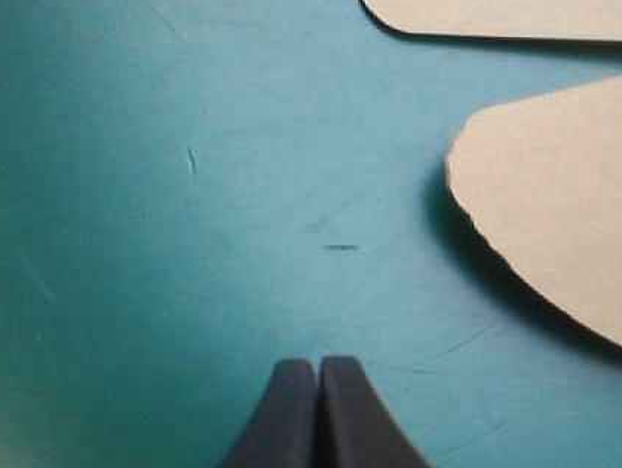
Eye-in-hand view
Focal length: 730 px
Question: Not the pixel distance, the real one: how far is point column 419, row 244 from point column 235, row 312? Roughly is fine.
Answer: 6 cm

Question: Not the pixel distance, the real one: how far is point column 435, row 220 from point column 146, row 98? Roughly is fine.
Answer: 9 cm

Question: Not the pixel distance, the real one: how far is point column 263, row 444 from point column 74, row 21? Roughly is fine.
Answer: 18 cm

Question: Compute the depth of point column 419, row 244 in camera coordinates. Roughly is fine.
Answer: 21 cm

